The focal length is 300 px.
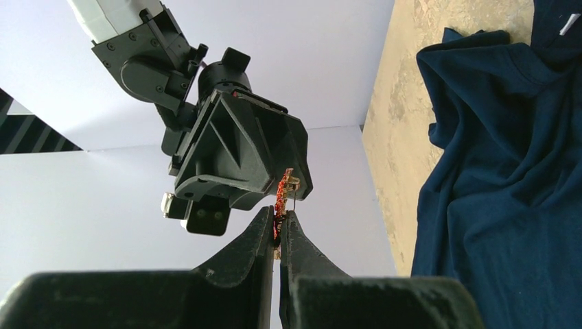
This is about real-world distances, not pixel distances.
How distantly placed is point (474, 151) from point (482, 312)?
212 millimetres

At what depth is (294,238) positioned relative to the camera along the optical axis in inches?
4.00

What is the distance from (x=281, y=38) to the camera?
68.3 cm

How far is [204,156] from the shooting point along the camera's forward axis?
23.2 cm

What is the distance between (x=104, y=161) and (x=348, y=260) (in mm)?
819

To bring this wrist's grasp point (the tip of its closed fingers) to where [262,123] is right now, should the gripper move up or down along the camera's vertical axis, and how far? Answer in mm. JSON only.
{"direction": "up", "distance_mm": 57}

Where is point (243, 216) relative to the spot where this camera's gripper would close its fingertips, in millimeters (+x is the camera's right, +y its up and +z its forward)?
(-136, -118, 673)

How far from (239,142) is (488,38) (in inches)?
11.21

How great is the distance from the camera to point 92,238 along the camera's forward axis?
80.9 centimetres

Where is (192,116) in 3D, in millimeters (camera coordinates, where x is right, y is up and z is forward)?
(-108, 51, 311)

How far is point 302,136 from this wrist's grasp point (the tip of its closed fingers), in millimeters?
92

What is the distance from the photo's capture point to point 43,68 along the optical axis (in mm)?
685

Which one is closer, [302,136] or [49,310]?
[49,310]

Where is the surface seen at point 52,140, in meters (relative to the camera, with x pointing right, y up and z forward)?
(-1.801, 0.190, 2.174)

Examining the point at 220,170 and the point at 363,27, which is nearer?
the point at 220,170

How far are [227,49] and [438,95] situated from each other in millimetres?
223

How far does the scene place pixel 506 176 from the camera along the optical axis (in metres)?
0.289

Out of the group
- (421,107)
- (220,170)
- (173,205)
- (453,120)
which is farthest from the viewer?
(421,107)

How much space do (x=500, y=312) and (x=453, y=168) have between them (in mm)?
178

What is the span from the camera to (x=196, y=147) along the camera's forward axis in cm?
22.7

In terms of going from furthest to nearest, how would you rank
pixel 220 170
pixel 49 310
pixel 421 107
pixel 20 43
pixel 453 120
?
pixel 20 43, pixel 421 107, pixel 453 120, pixel 220 170, pixel 49 310

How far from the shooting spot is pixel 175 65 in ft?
0.860

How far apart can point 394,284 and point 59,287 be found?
0.037m

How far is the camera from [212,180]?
22.0 centimetres

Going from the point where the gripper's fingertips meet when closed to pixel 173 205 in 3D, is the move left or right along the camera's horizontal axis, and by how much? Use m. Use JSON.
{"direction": "left", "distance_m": 0.110}

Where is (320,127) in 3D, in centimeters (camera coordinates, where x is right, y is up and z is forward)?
(8.3, 12.6, 97.4)

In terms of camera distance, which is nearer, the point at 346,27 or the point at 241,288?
the point at 241,288
